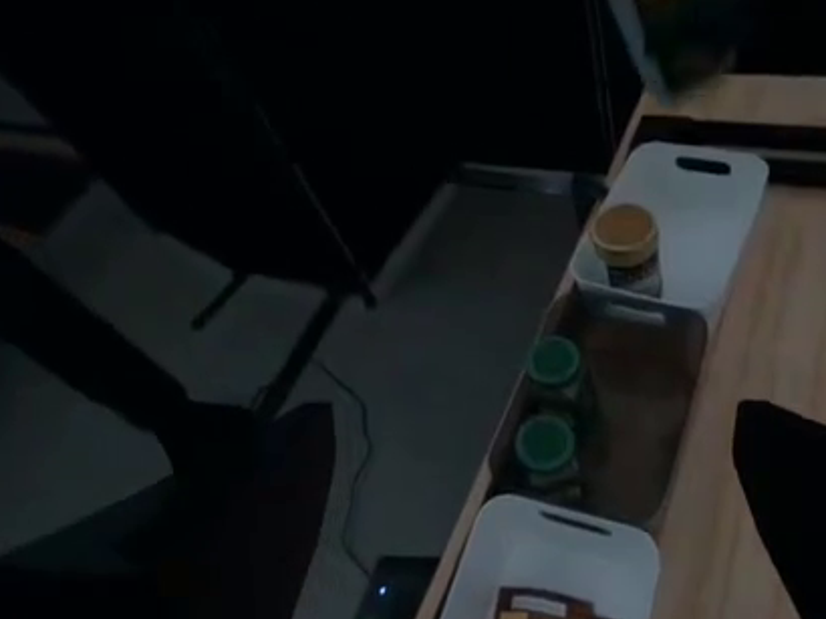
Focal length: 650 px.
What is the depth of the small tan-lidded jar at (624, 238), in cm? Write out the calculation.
Actual size ~ 7.9 cm
Edges: (622, 204), (629, 290)
Size in the image = sqrt((629 - 622)**2 + (290 - 204)**2) = 86 px
Depth = focal length * actual size / size in the image = 650 * 7.9 / 86 = 59.7 cm
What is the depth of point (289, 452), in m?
0.09
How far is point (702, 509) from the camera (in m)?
0.54
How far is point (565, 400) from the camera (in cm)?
53.2
